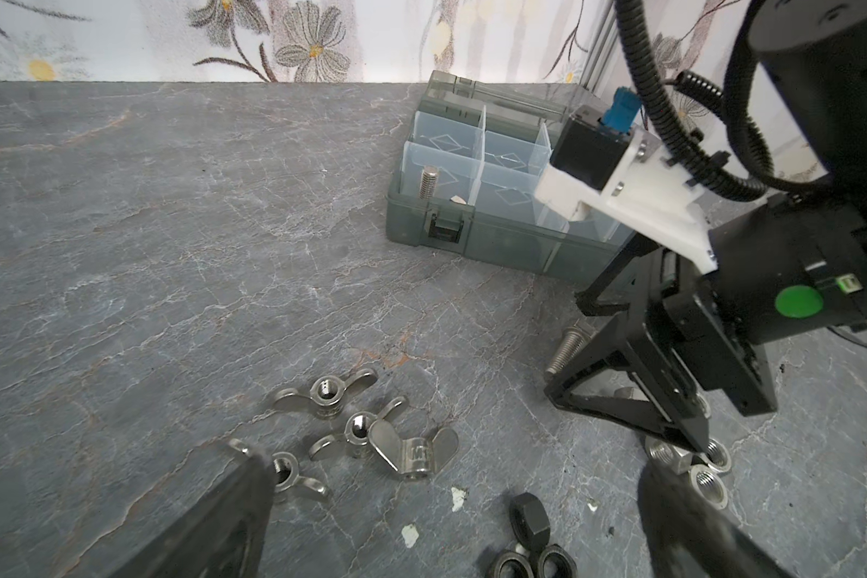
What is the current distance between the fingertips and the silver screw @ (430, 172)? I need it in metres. About 0.260 m.
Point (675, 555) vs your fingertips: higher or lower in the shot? Lower.
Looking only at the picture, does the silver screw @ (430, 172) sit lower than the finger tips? No.
